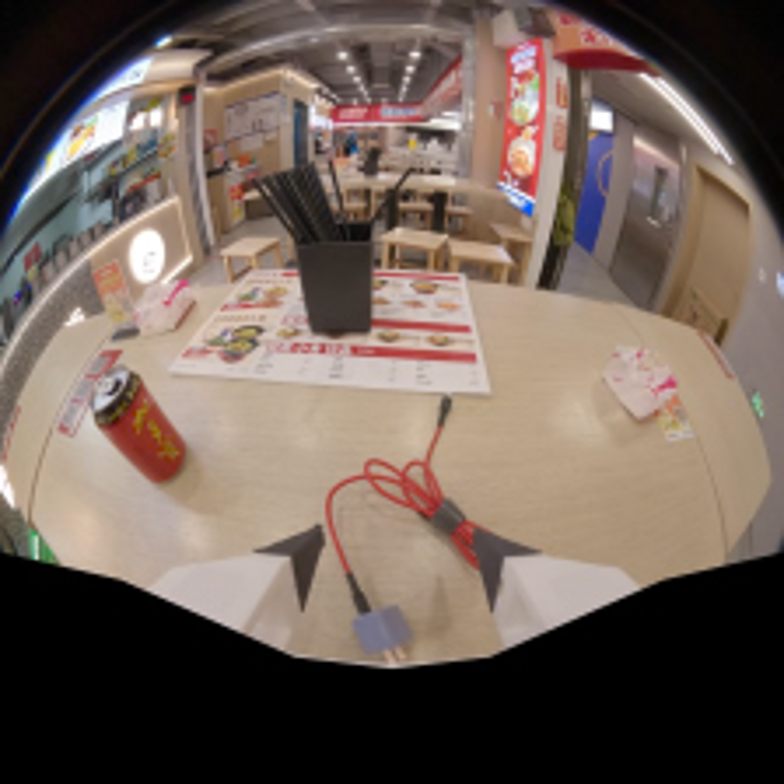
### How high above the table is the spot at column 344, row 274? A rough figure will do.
Its height is 85 mm.

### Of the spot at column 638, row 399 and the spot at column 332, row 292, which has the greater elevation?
The spot at column 332, row 292 is higher.

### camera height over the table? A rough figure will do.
The camera is at 238 mm.

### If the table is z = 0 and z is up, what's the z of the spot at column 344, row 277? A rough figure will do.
Its height is 81 mm.

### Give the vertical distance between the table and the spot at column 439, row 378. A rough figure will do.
It's 0 mm up.

